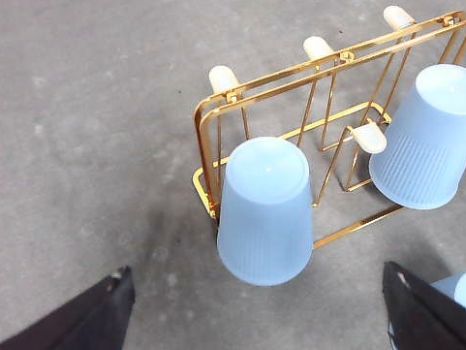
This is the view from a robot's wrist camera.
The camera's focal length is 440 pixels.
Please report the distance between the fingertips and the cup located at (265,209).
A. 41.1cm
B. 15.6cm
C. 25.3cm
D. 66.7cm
B.
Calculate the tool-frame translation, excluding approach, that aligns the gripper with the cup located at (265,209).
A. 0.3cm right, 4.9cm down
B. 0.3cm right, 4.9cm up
A.
